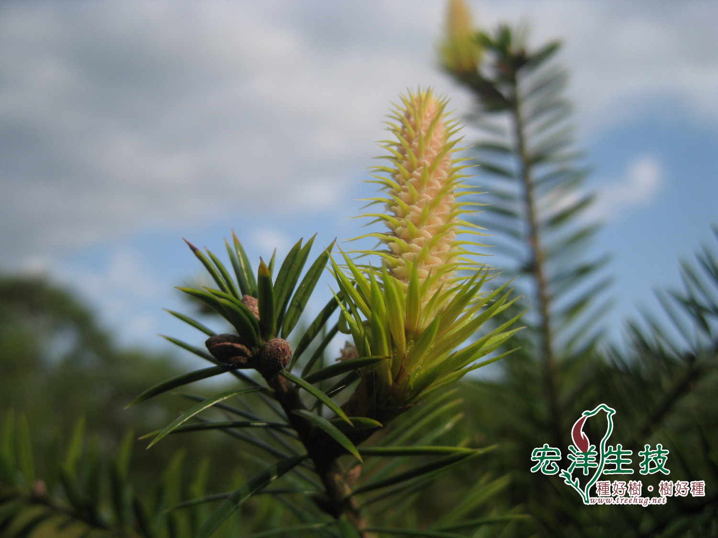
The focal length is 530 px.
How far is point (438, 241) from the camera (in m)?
0.133
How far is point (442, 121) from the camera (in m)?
0.146
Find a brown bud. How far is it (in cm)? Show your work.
Position in the image: (229, 351)
Endpoints: (207, 338), (252, 363)
Span in the image = √((252 - 207)² + (363 - 338)²) = 51 px
True span ≈ 1.2 cm
Distance = focal length · true span / span in the image = 530 · 1.2 / 51 = 12.5 cm
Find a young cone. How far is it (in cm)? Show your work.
Position in the image: (417, 270)
Endpoints: (400, 411), (429, 90)
Span in the image = √((429 - 400)² + (411 - 90)²) = 322 px
True span ≈ 8.0 cm
Distance = focal length · true span / span in the image = 530 · 8.0 / 322 = 13.2 cm
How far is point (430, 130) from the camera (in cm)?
13.8
